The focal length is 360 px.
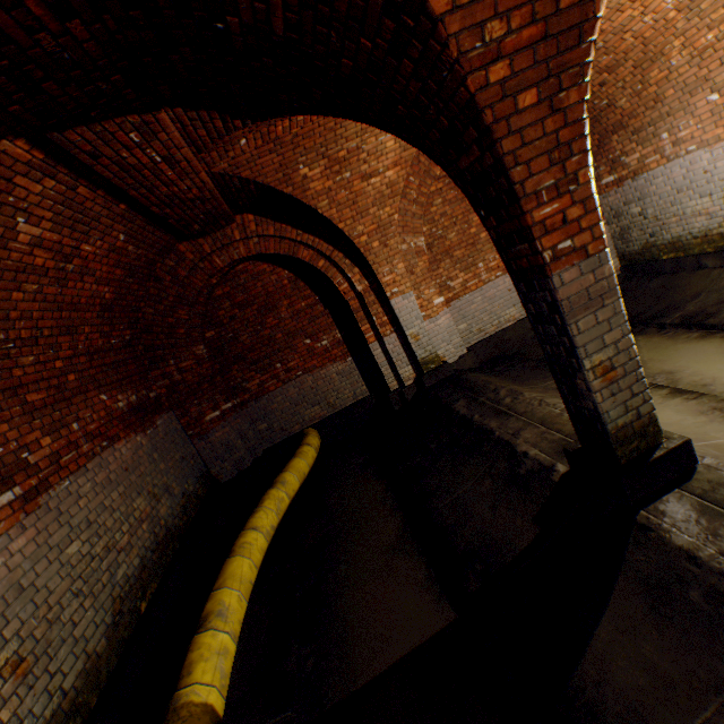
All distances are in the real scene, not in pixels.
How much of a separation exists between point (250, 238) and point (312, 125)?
2.59 m

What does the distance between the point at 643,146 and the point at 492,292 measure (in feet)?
11.2

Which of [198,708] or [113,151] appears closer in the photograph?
[198,708]

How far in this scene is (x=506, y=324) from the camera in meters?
8.04

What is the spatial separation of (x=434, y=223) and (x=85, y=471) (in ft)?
23.1

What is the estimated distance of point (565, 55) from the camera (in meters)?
2.10

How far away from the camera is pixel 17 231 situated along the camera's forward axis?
3195 mm

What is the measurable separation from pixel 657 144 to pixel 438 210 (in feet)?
12.1

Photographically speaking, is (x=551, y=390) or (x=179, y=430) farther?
(x=179, y=430)

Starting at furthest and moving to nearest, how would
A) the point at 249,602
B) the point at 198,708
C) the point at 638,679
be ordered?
the point at 249,602 → the point at 198,708 → the point at 638,679

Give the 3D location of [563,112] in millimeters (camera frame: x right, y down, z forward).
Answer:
(1242, -1534, 2227)

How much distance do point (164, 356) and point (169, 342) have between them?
0.28 m

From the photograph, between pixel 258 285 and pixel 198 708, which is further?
pixel 258 285

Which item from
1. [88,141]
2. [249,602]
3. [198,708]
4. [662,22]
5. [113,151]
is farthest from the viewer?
[662,22]

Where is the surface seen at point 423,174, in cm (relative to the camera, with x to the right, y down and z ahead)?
(119, -362, 700)

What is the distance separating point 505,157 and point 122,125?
2.93 metres

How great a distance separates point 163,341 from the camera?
21.4 ft

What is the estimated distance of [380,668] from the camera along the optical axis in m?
2.93

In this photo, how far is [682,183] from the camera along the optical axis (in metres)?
6.04

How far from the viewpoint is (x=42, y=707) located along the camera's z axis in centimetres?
261

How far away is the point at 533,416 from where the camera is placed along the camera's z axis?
439 centimetres

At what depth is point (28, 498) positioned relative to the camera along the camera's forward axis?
3.25m

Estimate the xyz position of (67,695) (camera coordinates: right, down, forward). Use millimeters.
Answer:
(-2283, 2581, 2805)
